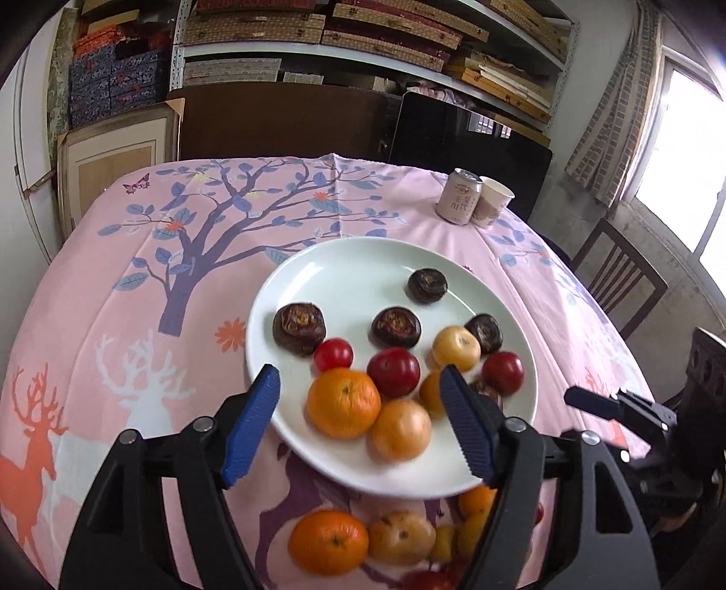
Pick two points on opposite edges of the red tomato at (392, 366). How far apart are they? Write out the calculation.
Real size ≈ 3.6 cm
Opposite edges: (382, 351), (409, 393)
Apparent size = √((409 - 382)² + (393 - 351)²) = 50 px
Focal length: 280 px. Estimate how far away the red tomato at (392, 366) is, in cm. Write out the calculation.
Depth = focal length · real size / apparent size = 280 · 3.6 / 50 = 20.2 cm
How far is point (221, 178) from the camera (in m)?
0.410
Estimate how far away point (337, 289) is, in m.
0.271
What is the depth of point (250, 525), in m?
0.124
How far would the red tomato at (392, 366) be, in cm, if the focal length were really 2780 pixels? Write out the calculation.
Depth = focal length · real size / apparent size = 2780 · 3.6 / 50 = 200.2 cm
